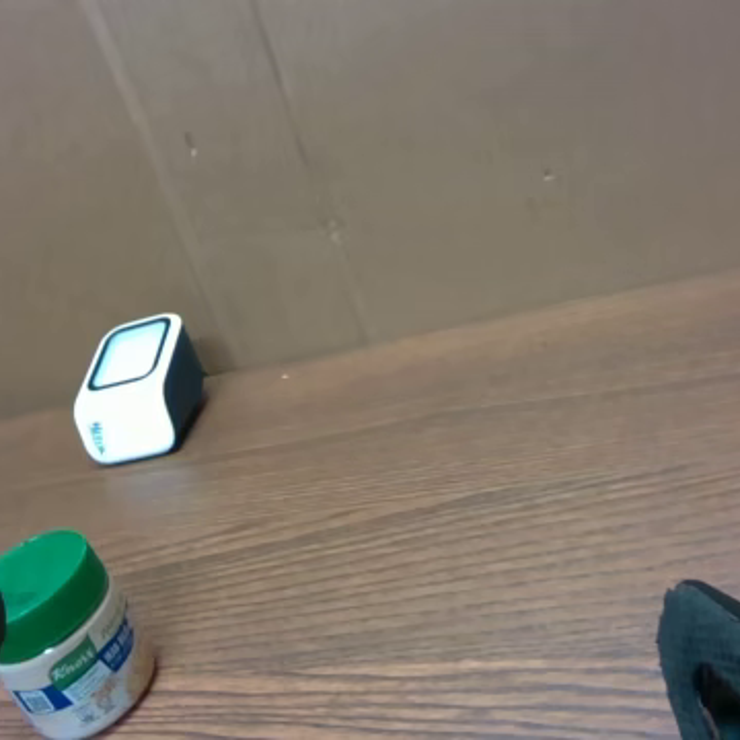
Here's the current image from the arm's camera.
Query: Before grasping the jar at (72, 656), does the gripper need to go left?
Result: Yep
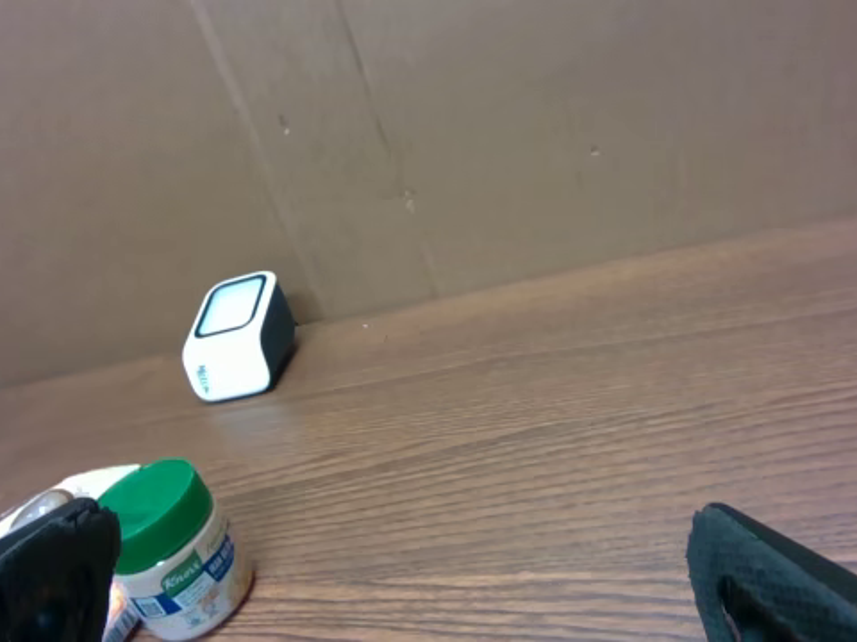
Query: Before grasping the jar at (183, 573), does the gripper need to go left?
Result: Yep
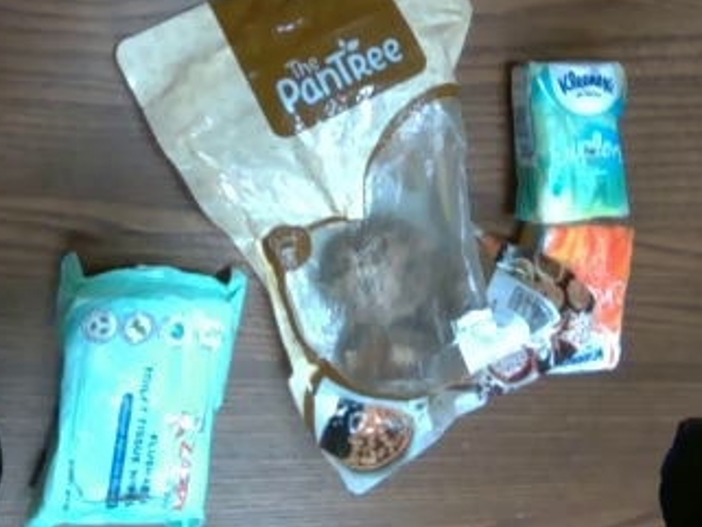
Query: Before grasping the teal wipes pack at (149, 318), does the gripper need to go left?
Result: Yep
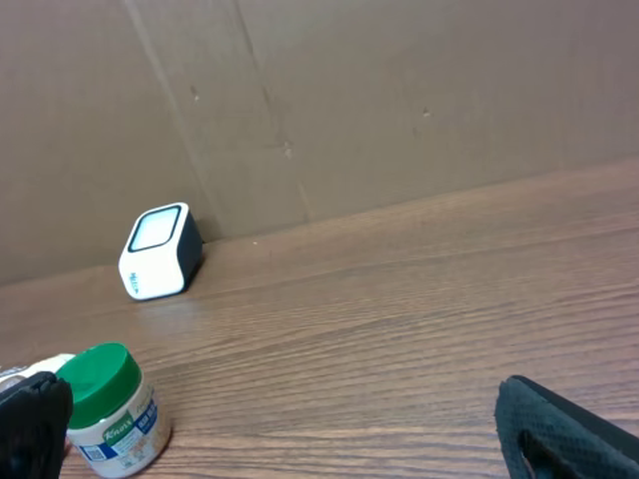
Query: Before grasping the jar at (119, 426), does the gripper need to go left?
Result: Yep
